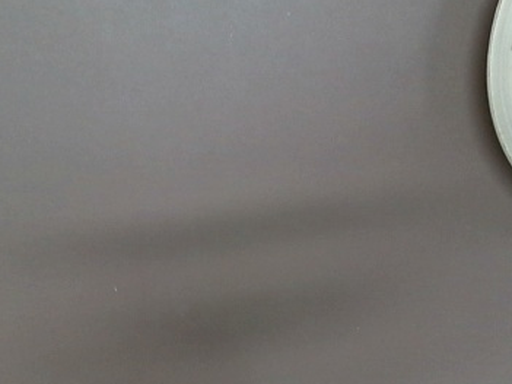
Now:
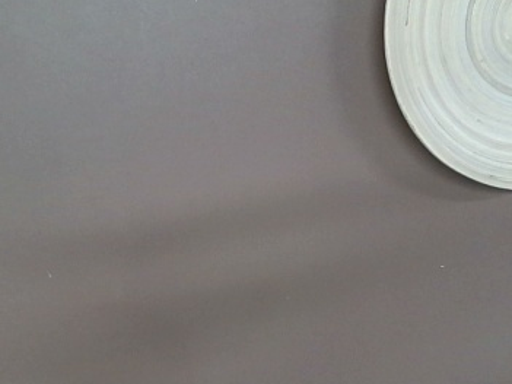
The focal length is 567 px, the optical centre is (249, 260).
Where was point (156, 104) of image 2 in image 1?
[240, 119]
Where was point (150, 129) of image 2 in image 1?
[232, 145]
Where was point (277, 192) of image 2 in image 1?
[358, 217]
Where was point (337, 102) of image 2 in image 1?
[429, 127]
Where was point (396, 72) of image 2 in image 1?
[496, 98]
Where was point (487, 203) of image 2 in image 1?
out of view
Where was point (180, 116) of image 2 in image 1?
[263, 133]
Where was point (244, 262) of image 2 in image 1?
[316, 287]
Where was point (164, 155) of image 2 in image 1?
[243, 172]
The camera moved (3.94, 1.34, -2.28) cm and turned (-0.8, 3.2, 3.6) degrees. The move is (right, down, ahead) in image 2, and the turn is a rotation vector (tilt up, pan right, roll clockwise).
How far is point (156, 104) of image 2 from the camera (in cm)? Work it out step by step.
Same point in image 1: (240, 119)
Lens distortion: small
Without the rotation = (240, 119) rotated by (0.8, -3.2, -3.6) degrees = (199, 112)
Shift in x = 199 − 156 = 43 px
Pixels from centre = 199 − 249 = -50 px
Depth = (focal length × move right − pixels from centre × move ahead) ÷ shift = (567 × 3.94 − (-50) × (-2.28)) ÷ 43 = (2233.98 − 114) ÷ 43 = 2119.98 ÷ 43 = 49.3 cm
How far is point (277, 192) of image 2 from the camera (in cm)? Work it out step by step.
Same point in image 1: (358, 217)
Lens distortion: small
Without the rotation = (358, 217) rotated by (0.8, -3.2, -3.6) degrees = (322, 204)
Shift in x = 322 − 277 = 45 px
Pixels from centre = 322 − 249 = 73 px
Depth = (focal length × move right − pixels from centre × move ahead) ÷ shift = (567 × 3.94 − 73 × (-2.28)) ÷ 45 = (2233.98 − (-166.44)) ÷ 45 = 2400.42 ÷ 45 = 53.3 cm
